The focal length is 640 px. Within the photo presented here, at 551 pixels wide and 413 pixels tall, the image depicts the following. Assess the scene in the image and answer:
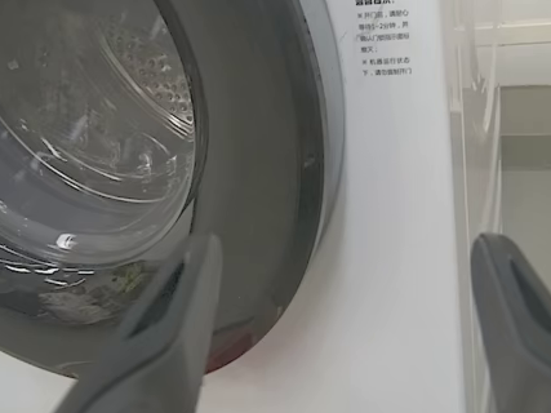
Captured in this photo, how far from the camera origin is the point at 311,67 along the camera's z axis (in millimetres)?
311

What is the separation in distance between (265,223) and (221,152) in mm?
48

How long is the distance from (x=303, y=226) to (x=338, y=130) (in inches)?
2.23

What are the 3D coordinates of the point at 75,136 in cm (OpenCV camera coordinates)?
(-15.2, -5.5, 49.7)

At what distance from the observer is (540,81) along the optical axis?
40.58 inches

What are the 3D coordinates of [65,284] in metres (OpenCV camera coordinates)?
(-0.159, 0.059, 0.505)

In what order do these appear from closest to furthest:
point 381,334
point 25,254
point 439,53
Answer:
point 439,53 < point 381,334 < point 25,254

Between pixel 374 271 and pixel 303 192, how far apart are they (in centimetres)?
8.3

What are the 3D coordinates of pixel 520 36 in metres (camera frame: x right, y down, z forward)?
(0.393, -0.271, 0.967)

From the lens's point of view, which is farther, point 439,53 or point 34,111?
point 34,111

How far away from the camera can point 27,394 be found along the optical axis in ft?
2.03

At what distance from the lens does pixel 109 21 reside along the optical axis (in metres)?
0.42

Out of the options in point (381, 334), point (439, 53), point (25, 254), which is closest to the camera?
point (439, 53)

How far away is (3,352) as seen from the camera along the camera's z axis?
538mm

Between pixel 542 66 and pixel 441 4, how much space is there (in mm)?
808

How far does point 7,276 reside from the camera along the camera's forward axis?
0.52m

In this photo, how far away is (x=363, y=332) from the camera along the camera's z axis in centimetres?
42.4

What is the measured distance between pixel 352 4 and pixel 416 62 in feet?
0.15

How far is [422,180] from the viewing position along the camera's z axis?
0.35 meters

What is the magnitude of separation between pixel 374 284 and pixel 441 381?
0.08 metres

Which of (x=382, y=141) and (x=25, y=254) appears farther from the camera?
(x=25, y=254)

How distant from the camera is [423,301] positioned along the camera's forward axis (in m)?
0.39

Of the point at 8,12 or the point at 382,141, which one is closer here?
the point at 382,141
